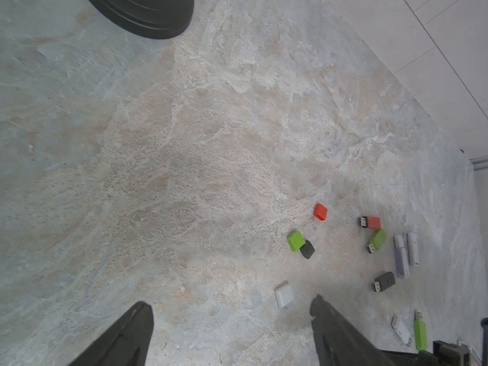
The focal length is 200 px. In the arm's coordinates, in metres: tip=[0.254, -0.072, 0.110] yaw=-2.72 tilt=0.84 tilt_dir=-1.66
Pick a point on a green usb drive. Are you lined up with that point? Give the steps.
Green usb drive: at (419, 324)
Going straight down, the gripper lands at: (180, 278)
Error right in the picture ≈ 0.398 m
Error up in the picture ≈ -0.094 m
Picture right, in the arm's axes = (cos(yaw), sin(yaw)) = (cos(-2.72), sin(-2.72)) = (-0.912, -0.409)
Picture up, in the arm's axes = (-sin(yaw), cos(yaw)) = (0.409, -0.912)
Move = error right × picture right + error up × picture up = 0.398 × (-0.912, -0.409) + (-0.094) × (0.409, -0.912) = (-0.401, -0.077) m
Target = tip + move = (0.254, -0.072) + (-0.401, -0.077) = (-0.147, -0.149) m
Length of the move = √((-0.401)² + (-0.077)²) = 0.408 m
Lined up (within 0.02 m)? 0.408 ≥ 0.02, so no
